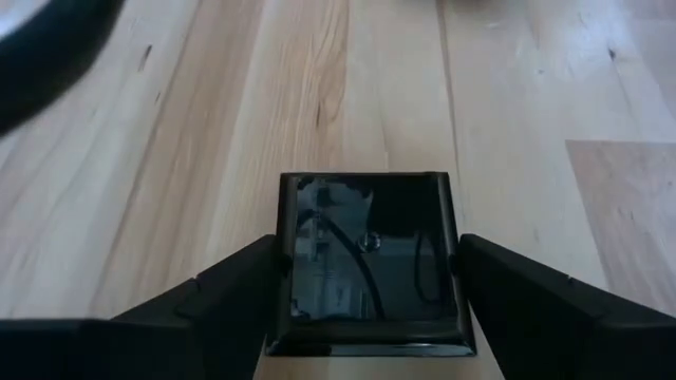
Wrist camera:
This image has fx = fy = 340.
Quick one: depth of the square glossy black mini plate @ (369, 263)? (in cm)
=> 9.5 cm.
What is the distance between the camera and the point at (620, 252)? (in cm)
=> 11.1 cm.
How far away from the viewer does the point at (380, 175) sit? (in cm)
=> 10.7 cm.
which one closer to camera, the point at (509, 197) or the point at (446, 271)?
=> The point at (446, 271).
When you look at this picture and think about how far things are from the camera, which would you say is nearer, the point at (504, 293) or the point at (528, 157)?
=> The point at (504, 293).
Distance between the square glossy black mini plate @ (369, 263) and the point at (528, 157) please
(in cm)
=> 7.8 cm.
What's the 3D distance the point at (446, 271) to the point at (380, 175)? (in cm)
=> 3.4 cm.
Can you tell how far the point at (633, 202) is from the camera? (in cm)
=> 11.9 cm.
